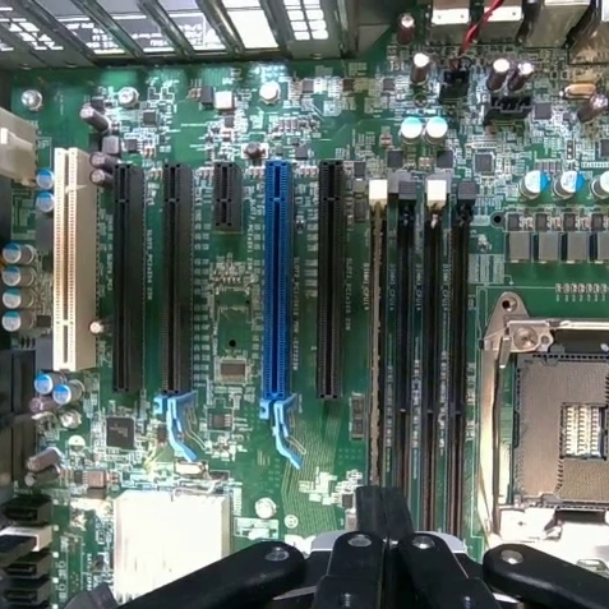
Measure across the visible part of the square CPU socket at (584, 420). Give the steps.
Physical size ≈ 5.7 cm
Opposite edges: (582, 505), (587, 355)
Size in pixels = sqrt((587 - 582)^2 + (505 - 355)^2) = 150 px
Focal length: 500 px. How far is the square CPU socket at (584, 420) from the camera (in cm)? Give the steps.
Depth = focal length * physical size / size in pixels = 500 * 5.7 / 150 = 19.0 cm
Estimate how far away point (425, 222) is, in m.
0.19
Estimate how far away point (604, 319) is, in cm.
18.5
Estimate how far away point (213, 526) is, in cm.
19.7
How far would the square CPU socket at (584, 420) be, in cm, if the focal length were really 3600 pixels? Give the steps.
Depth = focal length * physical size / size in pixels = 3600 * 5.7 / 150 = 136.8 cm
